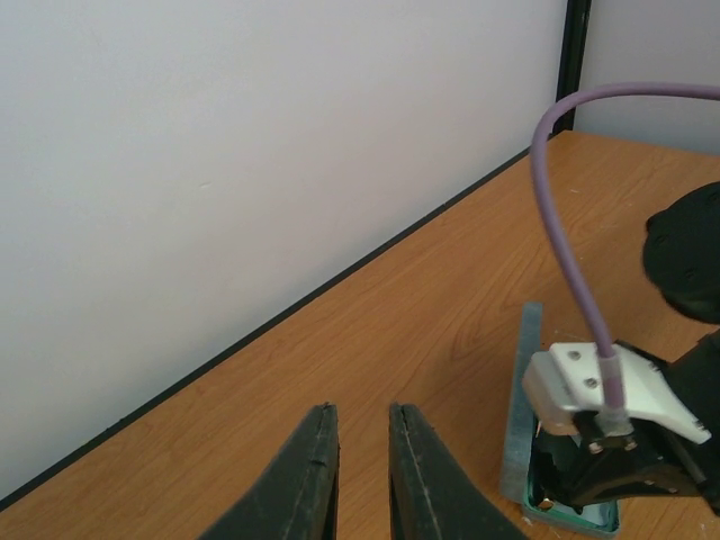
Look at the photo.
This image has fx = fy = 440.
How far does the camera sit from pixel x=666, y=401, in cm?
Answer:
23.2 centimetres.
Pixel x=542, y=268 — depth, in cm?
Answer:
55.4 centimetres.
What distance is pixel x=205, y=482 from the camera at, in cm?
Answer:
40.0 centimetres.
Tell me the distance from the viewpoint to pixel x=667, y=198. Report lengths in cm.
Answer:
62.7 centimetres.
